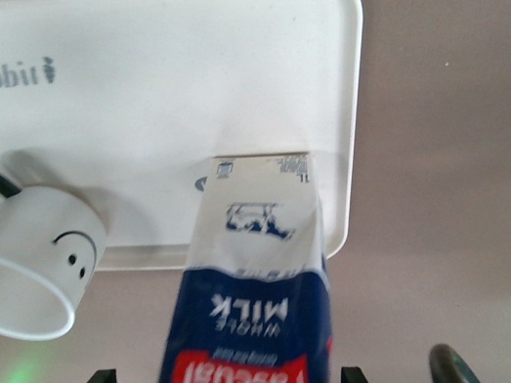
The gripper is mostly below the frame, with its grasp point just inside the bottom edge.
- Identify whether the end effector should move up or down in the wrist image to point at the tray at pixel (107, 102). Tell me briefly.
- Up, in its own frame.
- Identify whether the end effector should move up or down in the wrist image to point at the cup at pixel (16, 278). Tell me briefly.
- Up, in its own frame.
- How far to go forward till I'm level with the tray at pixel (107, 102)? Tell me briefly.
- That'd be 10.7 centimeters.
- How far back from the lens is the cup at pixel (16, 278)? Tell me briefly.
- 29.5 centimeters from the camera.
